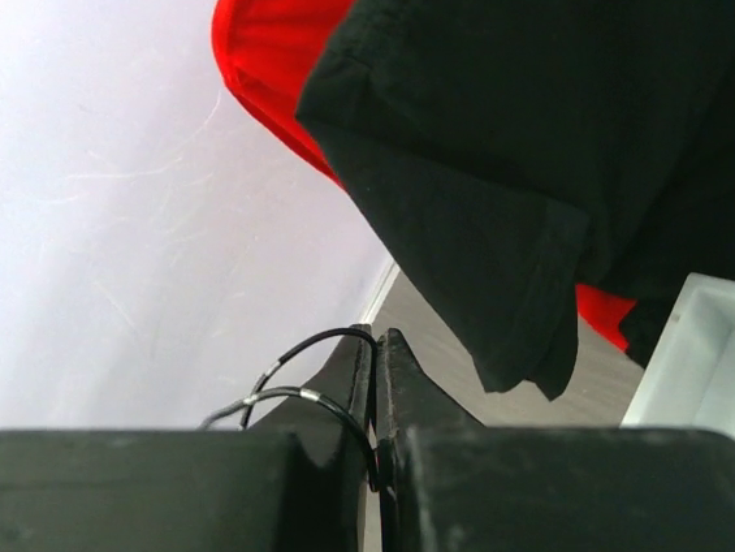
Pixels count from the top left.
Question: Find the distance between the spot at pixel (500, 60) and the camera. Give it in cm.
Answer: roughly 20.1 cm

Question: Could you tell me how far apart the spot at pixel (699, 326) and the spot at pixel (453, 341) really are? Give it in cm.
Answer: roughly 28.9 cm

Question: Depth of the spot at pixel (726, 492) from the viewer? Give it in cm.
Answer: roughly 3.1 cm

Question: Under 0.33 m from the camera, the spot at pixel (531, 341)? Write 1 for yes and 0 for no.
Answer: 1

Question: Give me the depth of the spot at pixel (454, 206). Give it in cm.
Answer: roughly 23.0 cm

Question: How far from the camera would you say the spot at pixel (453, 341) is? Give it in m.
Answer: roughly 0.649 m

